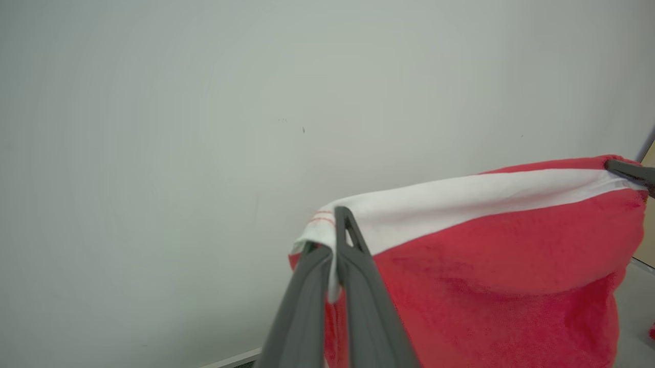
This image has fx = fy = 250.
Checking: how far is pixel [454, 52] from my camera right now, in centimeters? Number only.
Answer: 38.3
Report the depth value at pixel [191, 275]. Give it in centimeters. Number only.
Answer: 39.9
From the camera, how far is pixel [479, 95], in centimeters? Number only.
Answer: 39.9
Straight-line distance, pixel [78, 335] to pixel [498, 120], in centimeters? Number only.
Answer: 80.7
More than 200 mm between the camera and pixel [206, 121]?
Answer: Yep
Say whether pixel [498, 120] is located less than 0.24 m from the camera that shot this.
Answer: Nope
